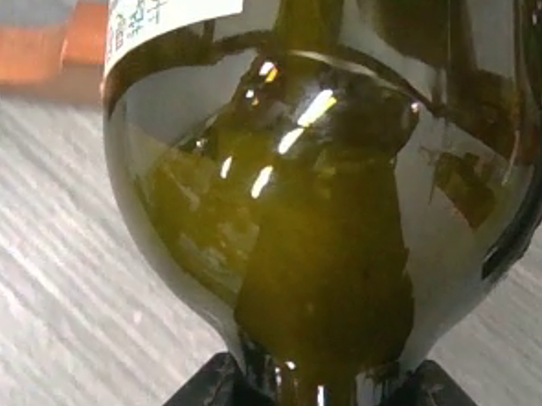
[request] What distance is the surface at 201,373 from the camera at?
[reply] 0.133 metres
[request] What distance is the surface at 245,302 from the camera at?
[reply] 0.111 metres
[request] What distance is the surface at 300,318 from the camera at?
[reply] 0.109 metres
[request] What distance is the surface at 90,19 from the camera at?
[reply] 0.192 metres
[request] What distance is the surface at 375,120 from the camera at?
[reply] 0.102 metres
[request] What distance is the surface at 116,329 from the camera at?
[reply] 0.215 metres
